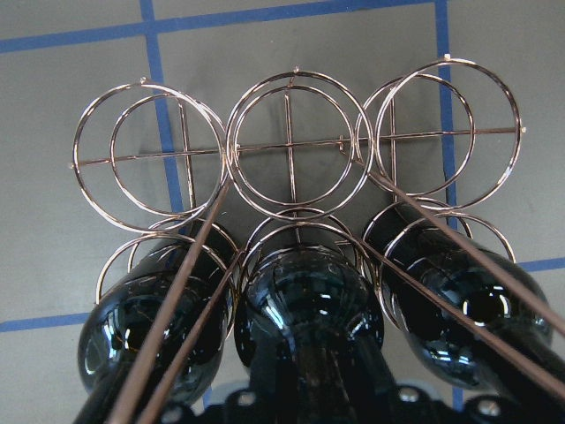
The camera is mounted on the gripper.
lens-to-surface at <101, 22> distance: 33 cm
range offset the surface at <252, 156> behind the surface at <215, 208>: 6 cm
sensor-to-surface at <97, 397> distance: 15 cm
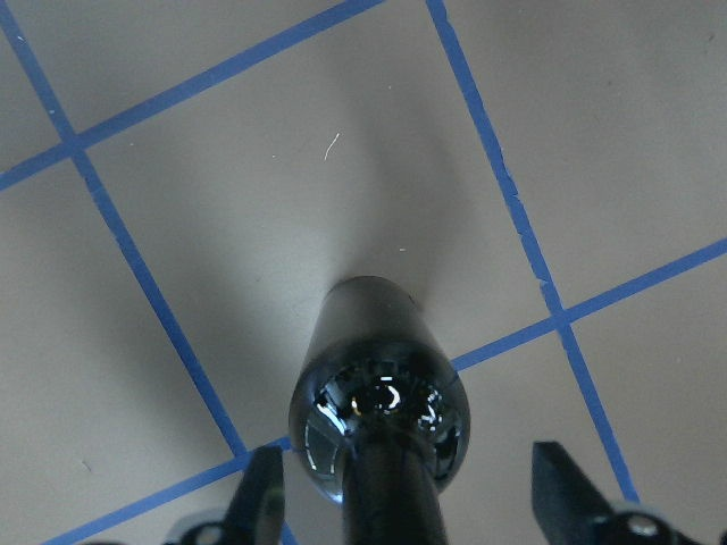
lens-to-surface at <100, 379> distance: 36 cm
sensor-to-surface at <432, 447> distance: 18 cm
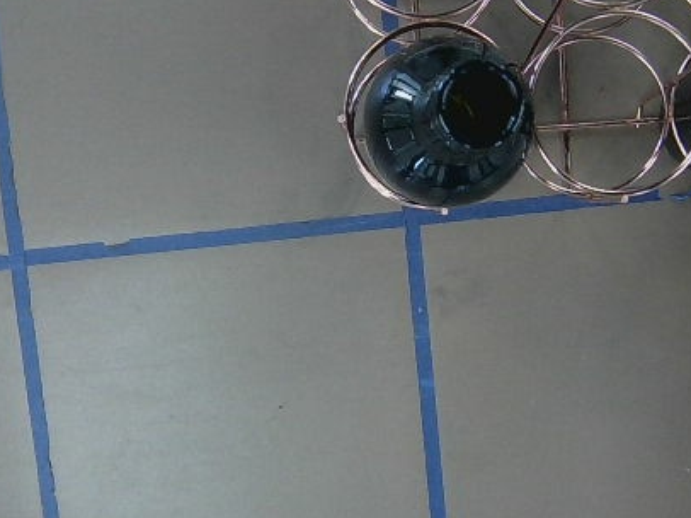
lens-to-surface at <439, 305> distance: 49 cm
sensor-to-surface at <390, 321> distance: 49 cm
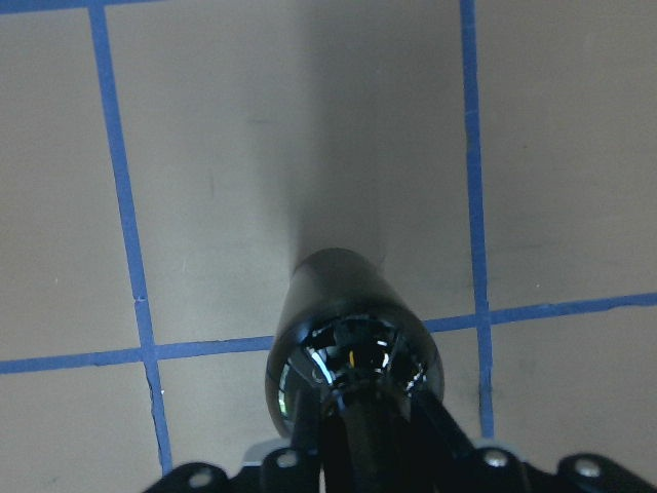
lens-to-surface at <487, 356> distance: 35 cm
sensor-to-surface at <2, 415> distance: 34 cm
